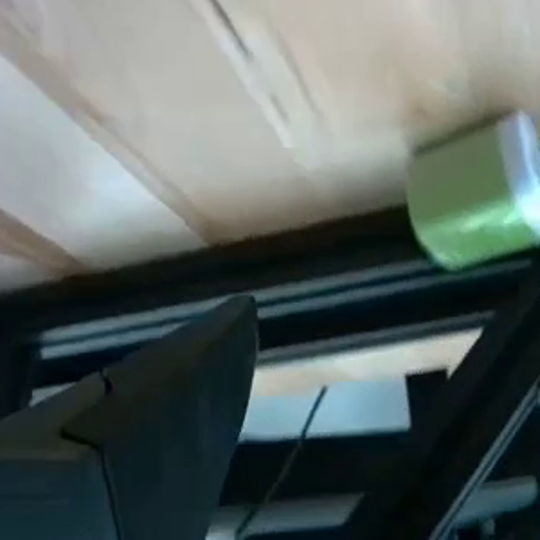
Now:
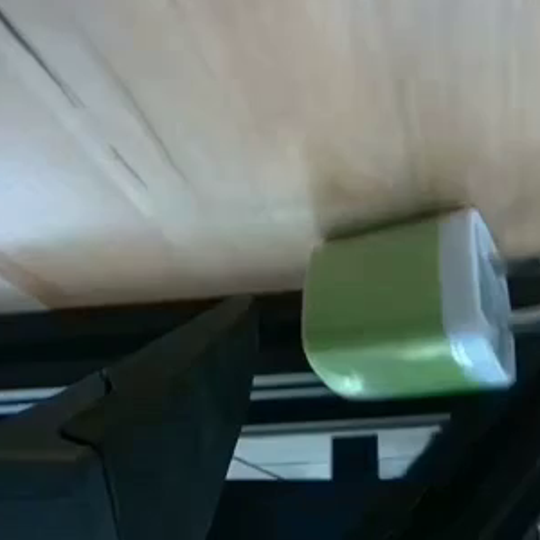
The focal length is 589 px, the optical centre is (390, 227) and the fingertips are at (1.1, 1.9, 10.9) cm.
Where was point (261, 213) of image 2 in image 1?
[369, 138]
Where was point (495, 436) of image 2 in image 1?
out of view
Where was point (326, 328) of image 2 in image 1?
[427, 211]
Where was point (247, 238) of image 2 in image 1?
[359, 161]
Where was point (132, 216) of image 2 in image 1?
[279, 151]
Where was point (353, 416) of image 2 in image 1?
[450, 302]
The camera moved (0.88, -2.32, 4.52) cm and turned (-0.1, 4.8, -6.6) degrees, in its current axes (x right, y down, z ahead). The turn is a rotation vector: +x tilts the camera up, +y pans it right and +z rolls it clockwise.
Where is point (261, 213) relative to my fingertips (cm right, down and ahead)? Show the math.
Match in image 1: (369, 138)
Lens distortion: small
Corrected for the turn = (369, 138) rotated by (0.1, -4.8, 6.6) degrees = (330, 132)
Shift in y = 132 - 213 = -81 px
Pixels from centre = 132 - 227 = -95 px
Depth = (focal length * move down - pixels from centre * move ahead) / shift = (589 * (-2.32) - (-95) * 4.52) / (-81) = (-1366.48 - (-429.4)) / (-81) = -937.08 / (-81) = 11.6 cm
Right of the camera = (x - centre x) * depth / focal length = (261 - 390) * 11.6 / 589 = -2.5 cm
Down from the camera = (y - centre y) * depth / focal length = (213 - 227) * 11.6 / 589 = -0.3 cm
From the fingertips = (right, down, depth) - fingertips = (-2.5, -0.3, 11.6) - (1.1, 1.9, 10.9) = (-3.6, -2.2, 0.7) cm
Between the fingers? maybe
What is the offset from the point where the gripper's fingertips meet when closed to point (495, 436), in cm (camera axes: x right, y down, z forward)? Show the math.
Match in image 1: out of view, so can't triangulate
Depth ≈ 12.6 cm
Right of the camera = (x - centre x) * depth / focal length = (495 - 390) * 12.6 / 589 = 2.2 cm
Down from the camera = (y - centre y) * depth / focal length = (436 - 227) * 12.6 / 589 = 4.5 cm
From the fingertips = (right, down, depth) - fingertips = (2.2, 4.5, 12.6) - (1.1, 1.9, 10.9) = (1.1, 2.6, 1.7) cm
Between the fingers? no
